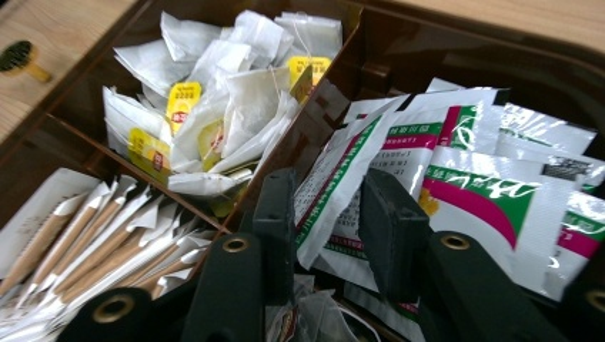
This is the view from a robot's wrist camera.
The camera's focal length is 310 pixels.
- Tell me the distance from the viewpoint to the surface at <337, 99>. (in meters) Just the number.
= 0.167
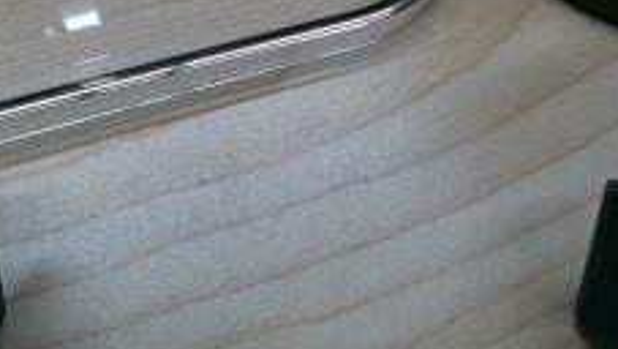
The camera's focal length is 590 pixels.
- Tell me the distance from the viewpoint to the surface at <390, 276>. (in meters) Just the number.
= 0.102
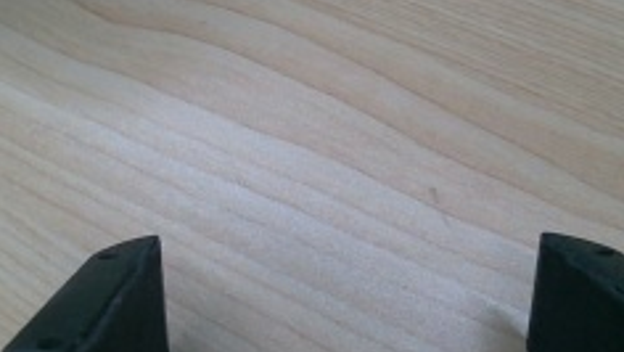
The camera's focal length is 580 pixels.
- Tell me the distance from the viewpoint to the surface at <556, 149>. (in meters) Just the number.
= 0.134
